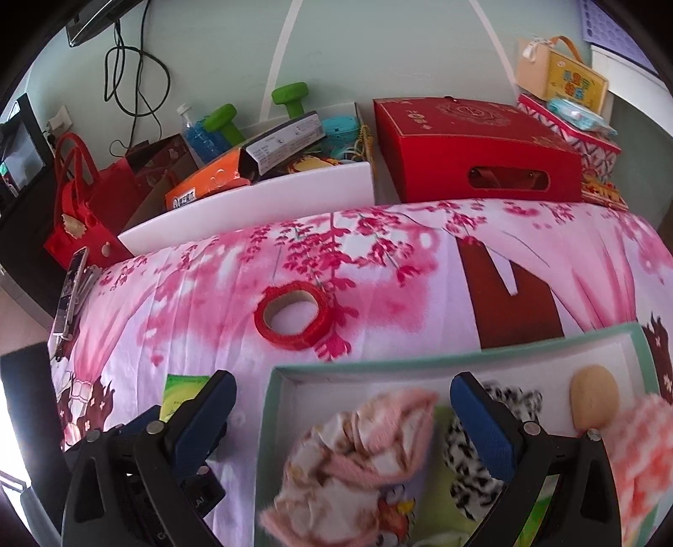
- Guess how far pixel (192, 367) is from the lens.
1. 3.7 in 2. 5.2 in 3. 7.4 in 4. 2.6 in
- 3
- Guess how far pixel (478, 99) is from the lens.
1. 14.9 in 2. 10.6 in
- 1
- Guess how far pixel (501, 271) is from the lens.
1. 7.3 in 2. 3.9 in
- 1
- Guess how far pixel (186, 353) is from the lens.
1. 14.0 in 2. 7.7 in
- 2
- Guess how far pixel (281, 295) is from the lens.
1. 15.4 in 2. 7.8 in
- 2
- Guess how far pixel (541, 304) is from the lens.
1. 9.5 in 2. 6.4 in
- 2
